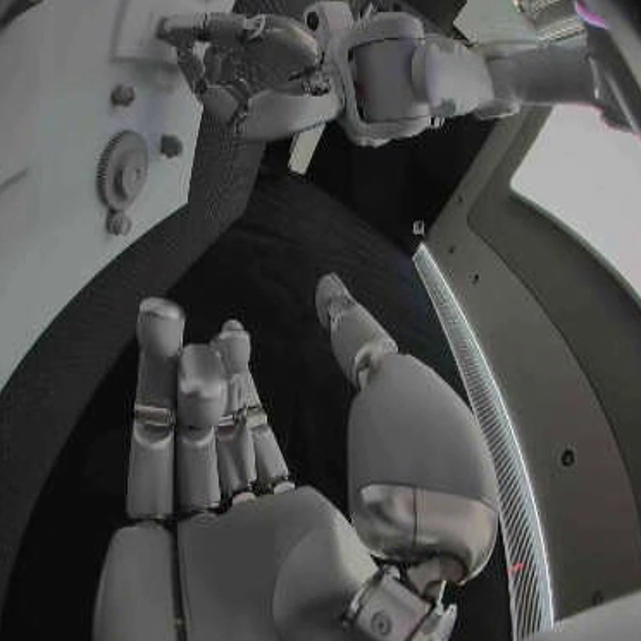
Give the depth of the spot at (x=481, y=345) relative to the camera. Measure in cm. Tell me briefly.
The depth of the spot at (x=481, y=345) is 135.2 centimetres.

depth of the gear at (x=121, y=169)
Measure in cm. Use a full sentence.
From the viewpoint of this photo, the gear at (x=121, y=169) is 13.9 centimetres away.

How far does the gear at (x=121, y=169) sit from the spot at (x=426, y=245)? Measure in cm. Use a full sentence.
The 3D distance between the spot at (x=426, y=245) and the gear at (x=121, y=169) comes to 267.1 centimetres.

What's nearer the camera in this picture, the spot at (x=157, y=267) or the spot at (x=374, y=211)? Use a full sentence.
Looking at the spot at (x=157, y=267) and the spot at (x=374, y=211), what sits nearer the lens is the spot at (x=157, y=267).

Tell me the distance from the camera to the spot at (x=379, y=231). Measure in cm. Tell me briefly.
The camera depth at the spot at (x=379, y=231) is 241.8 centimetres.

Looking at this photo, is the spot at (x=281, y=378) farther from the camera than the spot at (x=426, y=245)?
No.

